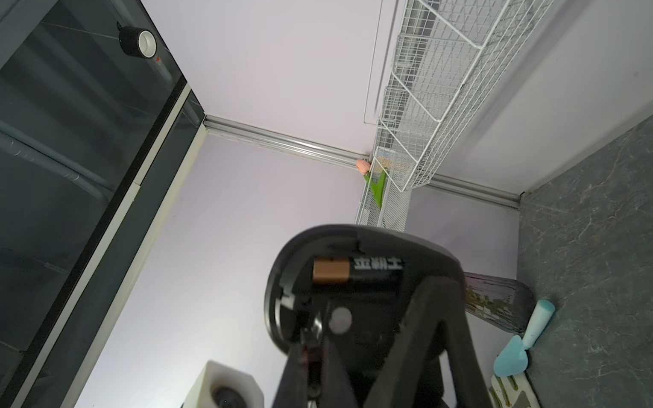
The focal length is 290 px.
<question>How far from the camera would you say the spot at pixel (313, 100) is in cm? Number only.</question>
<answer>68.2</answer>
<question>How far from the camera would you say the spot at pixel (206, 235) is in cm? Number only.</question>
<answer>79.3</answer>
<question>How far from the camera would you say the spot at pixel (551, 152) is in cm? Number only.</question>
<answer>62.7</answer>
